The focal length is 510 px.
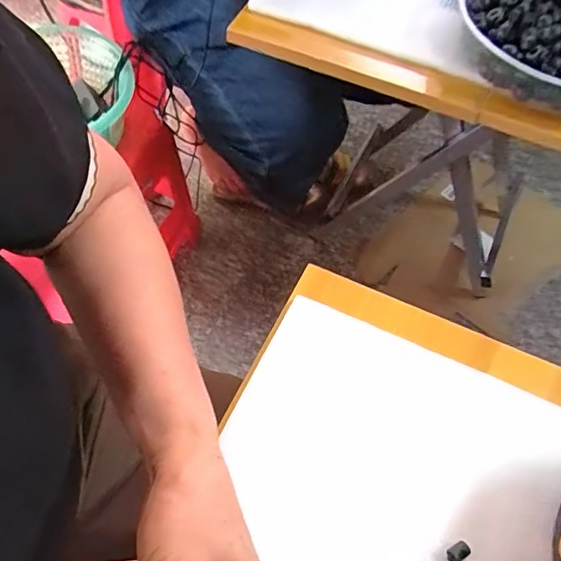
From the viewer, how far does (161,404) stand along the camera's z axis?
10.15 inches

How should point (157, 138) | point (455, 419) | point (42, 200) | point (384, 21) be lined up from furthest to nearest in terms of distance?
point (157, 138) → point (384, 21) → point (455, 419) → point (42, 200)

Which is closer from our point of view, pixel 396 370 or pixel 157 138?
pixel 396 370

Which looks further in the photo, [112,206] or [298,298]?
[298,298]

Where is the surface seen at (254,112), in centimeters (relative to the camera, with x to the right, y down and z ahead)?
(-4.1, -22.9, 75.8)

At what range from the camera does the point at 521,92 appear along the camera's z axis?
57.8 centimetres

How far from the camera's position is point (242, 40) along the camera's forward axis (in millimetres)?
635

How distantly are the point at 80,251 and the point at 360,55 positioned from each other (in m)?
0.454

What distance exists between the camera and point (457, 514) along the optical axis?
0.326 m

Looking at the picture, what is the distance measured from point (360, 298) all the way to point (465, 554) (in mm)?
209

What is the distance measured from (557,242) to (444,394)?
3.039 feet

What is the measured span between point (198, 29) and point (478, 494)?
2.293 ft

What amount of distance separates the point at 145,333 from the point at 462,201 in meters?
0.931

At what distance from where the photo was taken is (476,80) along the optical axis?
601mm

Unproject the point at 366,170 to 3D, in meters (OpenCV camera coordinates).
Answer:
(0.197, -0.250, 1.279)

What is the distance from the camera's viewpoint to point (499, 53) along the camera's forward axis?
0.559 metres

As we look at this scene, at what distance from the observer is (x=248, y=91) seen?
75.5cm

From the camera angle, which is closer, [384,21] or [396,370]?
[396,370]

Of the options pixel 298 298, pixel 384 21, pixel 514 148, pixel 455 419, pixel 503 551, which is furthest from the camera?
pixel 514 148

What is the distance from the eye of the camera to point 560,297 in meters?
1.087

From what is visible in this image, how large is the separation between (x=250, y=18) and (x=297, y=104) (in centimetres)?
12.6

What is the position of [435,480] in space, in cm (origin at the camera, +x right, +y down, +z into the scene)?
(10.7, 14.1, 34.5)

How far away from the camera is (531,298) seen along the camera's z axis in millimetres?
1091
